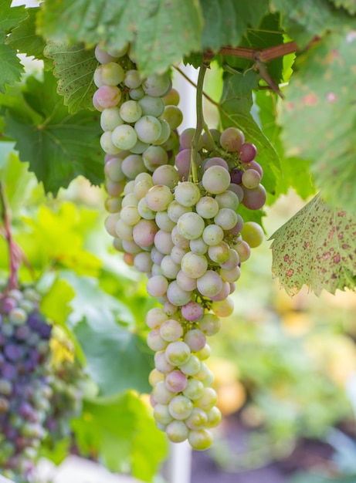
the large green leaf located at (121, 435) farther than the grape leaf located at (247, 124) by:
0.32m.
the grape bunch located at (183, 253) farther than point (326, 162) by:
0.09m.
point (237, 247) farther than point (312, 29) by:
0.10m.
spatial distance the grape bunch located at (183, 253) to the large green leaf located at (121, 435):
0.43m.
